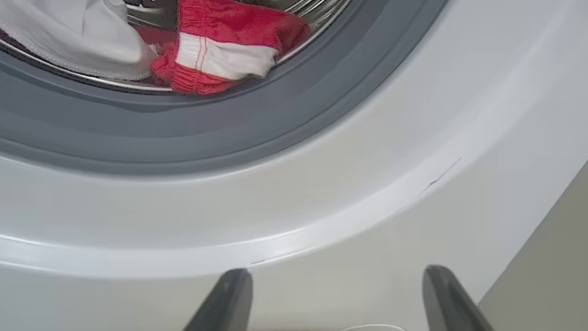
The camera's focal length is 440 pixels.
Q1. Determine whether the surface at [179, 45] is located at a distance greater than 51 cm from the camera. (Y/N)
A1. N

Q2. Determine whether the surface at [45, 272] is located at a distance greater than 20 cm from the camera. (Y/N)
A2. Y

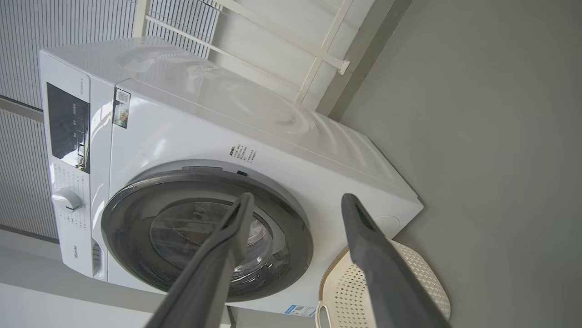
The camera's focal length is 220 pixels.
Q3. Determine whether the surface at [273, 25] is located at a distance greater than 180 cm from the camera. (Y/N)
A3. N

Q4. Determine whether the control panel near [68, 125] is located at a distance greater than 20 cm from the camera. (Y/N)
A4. Y

